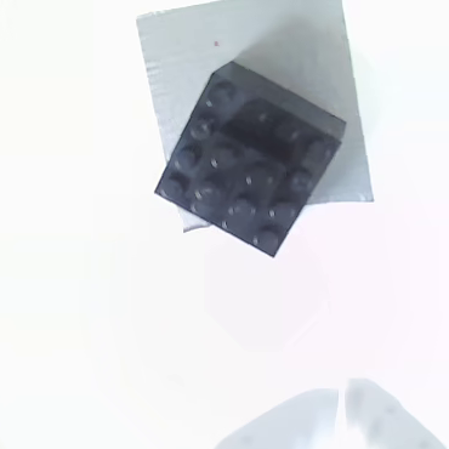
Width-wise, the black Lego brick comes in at 3 centimetres.
